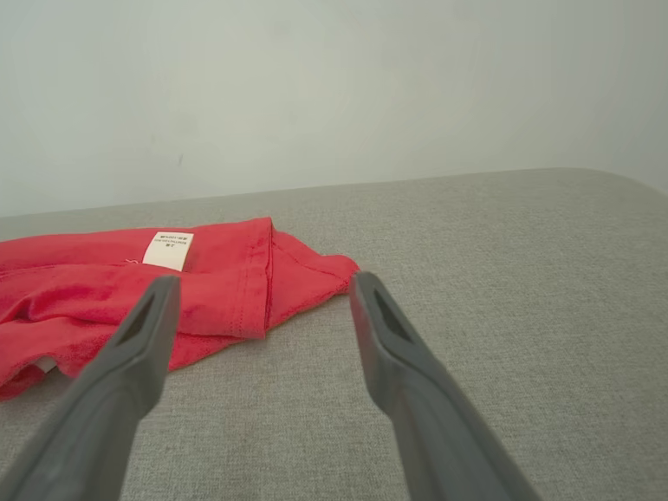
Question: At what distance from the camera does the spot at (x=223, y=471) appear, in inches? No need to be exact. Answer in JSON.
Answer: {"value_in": 7}

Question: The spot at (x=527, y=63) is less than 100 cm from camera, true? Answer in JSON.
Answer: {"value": true}

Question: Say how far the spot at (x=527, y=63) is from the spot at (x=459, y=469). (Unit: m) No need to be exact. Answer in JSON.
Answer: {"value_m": 0.62}

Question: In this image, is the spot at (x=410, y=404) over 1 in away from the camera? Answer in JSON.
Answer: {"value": true}

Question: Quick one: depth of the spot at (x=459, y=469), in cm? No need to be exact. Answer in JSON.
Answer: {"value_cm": 6}

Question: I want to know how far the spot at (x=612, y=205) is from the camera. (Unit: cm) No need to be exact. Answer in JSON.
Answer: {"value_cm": 41}

